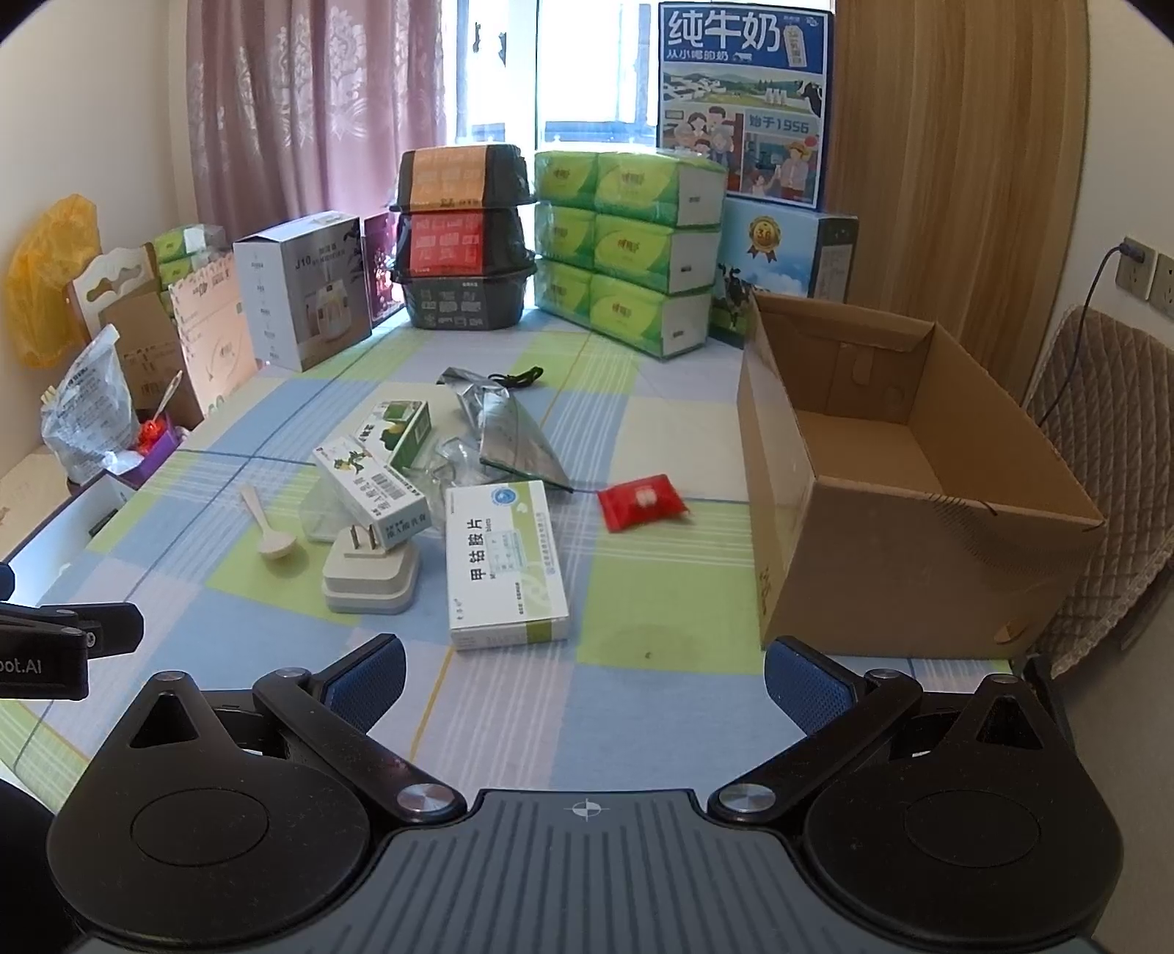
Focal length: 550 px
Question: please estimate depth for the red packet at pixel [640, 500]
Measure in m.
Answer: 0.42 m

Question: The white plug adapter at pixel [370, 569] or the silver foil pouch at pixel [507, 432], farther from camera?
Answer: the silver foil pouch

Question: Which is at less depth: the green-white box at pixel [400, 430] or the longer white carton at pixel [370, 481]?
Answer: the longer white carton

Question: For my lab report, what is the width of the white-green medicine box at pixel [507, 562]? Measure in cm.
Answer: 7 cm

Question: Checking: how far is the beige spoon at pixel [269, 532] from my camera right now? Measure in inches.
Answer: 16 in

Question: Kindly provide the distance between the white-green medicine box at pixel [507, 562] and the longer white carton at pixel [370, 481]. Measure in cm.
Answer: 12 cm

